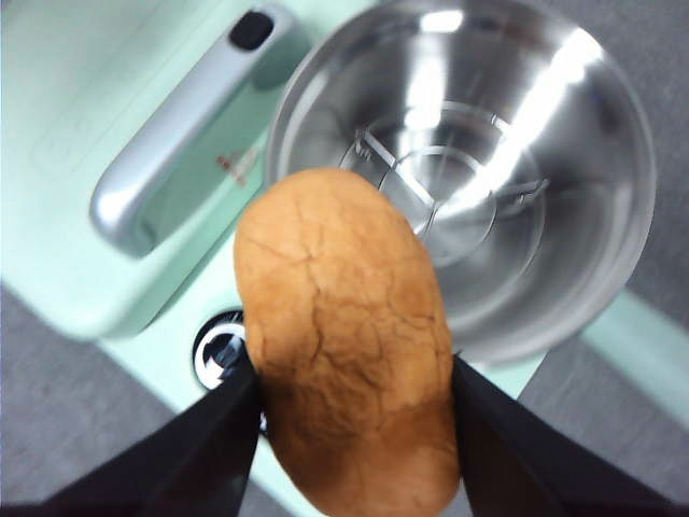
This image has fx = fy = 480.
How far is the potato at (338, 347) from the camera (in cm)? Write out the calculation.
Physical span ≈ 4.7 cm
Edges: (252, 361), (447, 330)
Span in pixels = sqrt((447 - 252)^2 + (361 - 330)^2) = 197 px
Distance = focal length * physical span / span in pixels = 480 * 4.7 / 197 = 11.5 cm
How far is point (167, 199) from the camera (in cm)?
24.1
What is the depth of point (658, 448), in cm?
30.9
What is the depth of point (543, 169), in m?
0.237
